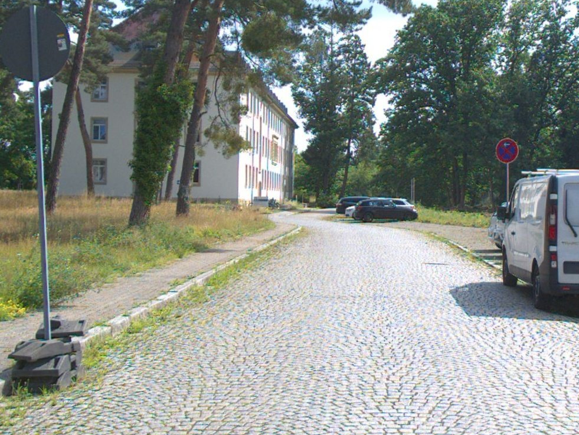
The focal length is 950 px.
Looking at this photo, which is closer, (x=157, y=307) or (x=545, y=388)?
(x=545, y=388)

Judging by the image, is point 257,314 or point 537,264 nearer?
point 257,314

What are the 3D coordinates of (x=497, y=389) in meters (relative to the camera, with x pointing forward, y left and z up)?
(7.27, -1.60, -1.27)

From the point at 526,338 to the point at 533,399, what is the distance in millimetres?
3171

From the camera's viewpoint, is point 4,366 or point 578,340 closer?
point 4,366

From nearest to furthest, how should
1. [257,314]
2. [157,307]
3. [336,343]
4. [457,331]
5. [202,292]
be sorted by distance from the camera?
[336,343]
[457,331]
[257,314]
[157,307]
[202,292]

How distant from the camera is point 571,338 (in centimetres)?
1022

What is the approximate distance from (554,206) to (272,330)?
482 cm

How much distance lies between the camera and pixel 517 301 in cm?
1374

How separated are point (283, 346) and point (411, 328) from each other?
177cm

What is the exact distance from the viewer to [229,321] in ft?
37.2

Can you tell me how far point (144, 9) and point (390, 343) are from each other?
2805 inches

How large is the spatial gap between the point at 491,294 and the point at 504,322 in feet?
11.8

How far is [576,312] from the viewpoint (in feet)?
42.5

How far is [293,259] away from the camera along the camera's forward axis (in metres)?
22.4

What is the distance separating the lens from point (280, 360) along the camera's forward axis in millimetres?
8816

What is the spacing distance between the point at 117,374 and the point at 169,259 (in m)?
12.5

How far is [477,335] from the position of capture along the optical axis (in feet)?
33.6

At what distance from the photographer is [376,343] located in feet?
31.6

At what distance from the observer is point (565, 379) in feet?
25.2

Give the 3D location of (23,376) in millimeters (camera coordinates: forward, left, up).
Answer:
(7991, 2119, -1211)

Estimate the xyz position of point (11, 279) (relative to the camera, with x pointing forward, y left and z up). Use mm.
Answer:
(13375, 3724, -785)

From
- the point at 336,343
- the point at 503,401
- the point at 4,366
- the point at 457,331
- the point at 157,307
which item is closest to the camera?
the point at 503,401
